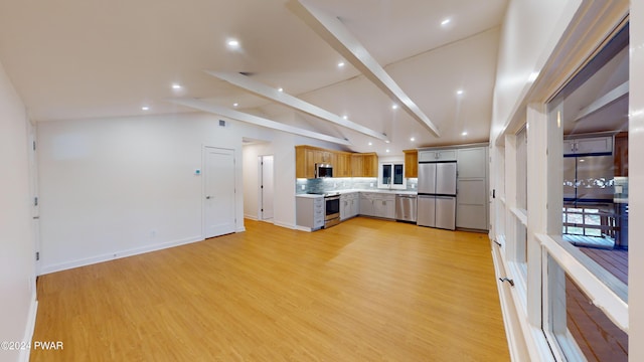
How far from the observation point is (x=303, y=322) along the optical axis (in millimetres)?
2289

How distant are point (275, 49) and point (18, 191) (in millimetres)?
2732

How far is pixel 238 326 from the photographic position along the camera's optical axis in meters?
2.24

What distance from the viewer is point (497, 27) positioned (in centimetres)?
279

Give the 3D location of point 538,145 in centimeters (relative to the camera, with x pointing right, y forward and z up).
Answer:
(127, 134, 21)

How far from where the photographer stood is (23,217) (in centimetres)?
227

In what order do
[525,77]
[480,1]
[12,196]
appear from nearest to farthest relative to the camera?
[525,77], [12,196], [480,1]

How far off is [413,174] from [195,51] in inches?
246

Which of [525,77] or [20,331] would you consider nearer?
[525,77]

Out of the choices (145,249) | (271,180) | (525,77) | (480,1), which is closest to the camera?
(525,77)

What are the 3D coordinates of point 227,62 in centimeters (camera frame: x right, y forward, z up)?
(-100, 243, 125)

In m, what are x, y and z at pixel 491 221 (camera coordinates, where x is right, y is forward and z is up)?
(3.38, 4.57, -0.81)

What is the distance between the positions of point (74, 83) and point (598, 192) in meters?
4.10

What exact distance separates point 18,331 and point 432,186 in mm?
7073

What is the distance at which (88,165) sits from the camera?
3.81 m

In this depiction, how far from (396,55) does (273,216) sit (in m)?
5.35

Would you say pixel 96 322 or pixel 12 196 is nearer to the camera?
pixel 12 196

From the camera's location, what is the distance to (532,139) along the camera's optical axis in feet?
4.51

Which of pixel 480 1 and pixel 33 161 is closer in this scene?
pixel 480 1

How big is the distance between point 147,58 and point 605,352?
11.6ft

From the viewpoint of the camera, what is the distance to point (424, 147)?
6461 mm

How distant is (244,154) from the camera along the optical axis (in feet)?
25.1

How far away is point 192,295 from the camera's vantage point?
2.81 meters
